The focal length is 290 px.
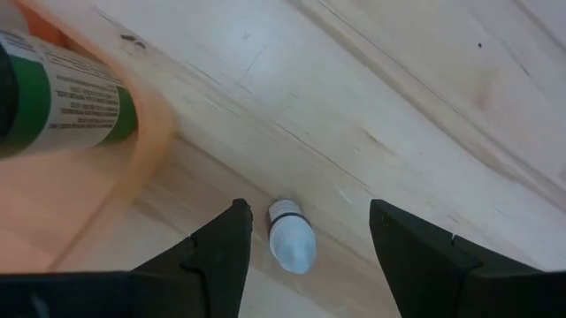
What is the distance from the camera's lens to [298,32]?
0.440ft

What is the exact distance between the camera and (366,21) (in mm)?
137

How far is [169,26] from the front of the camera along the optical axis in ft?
0.419

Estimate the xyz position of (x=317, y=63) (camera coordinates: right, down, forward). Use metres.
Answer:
(0.016, -0.047, 0.137)

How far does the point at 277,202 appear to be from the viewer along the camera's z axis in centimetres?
14.1

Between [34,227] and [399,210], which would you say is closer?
[399,210]

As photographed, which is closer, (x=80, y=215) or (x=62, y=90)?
(x=62, y=90)

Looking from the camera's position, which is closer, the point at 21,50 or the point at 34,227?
the point at 21,50

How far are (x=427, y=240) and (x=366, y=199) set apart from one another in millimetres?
77

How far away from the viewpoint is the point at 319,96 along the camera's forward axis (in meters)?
0.139

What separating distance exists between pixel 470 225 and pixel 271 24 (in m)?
0.149

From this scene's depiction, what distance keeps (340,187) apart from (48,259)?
0.144 m

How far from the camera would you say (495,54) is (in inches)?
5.75

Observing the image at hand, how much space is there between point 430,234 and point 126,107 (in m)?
0.115

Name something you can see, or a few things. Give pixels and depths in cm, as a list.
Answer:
- small white bottle [290,236]: 10.8 cm

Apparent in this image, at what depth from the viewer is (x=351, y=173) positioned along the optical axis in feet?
0.479

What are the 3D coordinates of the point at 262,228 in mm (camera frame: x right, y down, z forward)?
(-11, 34, 144)

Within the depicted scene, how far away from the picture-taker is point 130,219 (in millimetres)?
136
